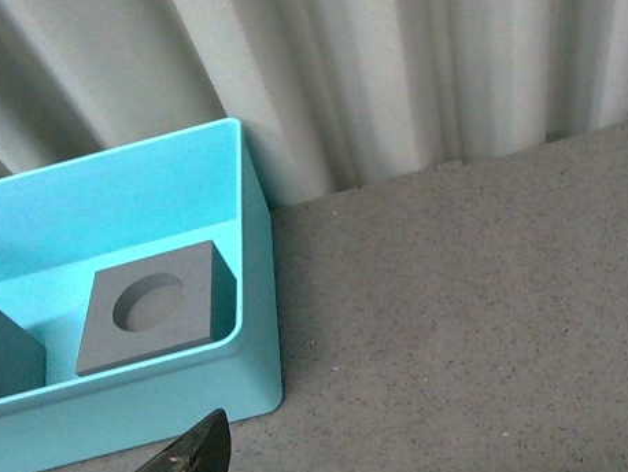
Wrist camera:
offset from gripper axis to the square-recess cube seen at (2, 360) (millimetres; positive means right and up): (-302, -168)
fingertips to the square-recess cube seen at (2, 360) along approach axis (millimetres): 248
